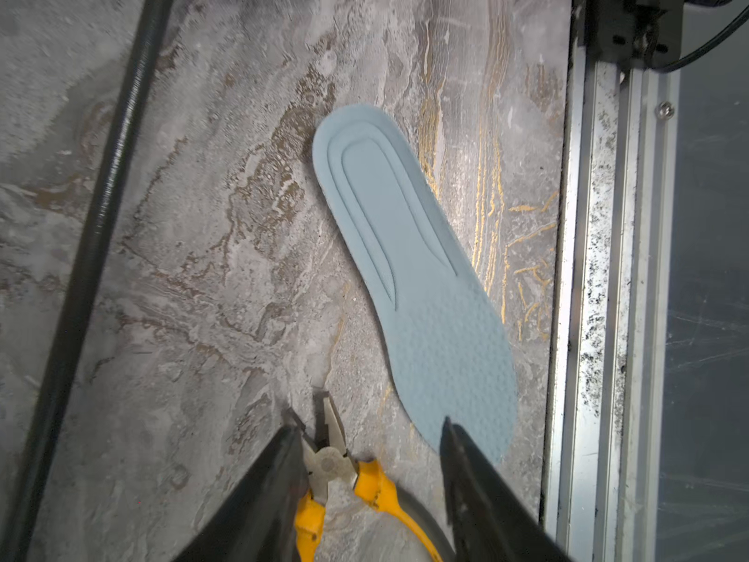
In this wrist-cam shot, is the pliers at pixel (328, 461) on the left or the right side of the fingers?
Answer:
Pretty sure it's left.
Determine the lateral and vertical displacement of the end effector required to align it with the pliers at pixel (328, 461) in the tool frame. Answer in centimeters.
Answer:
It's 2.7 cm to the left and 9.9 cm down.
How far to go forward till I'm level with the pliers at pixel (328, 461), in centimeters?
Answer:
It's 5.9 cm.
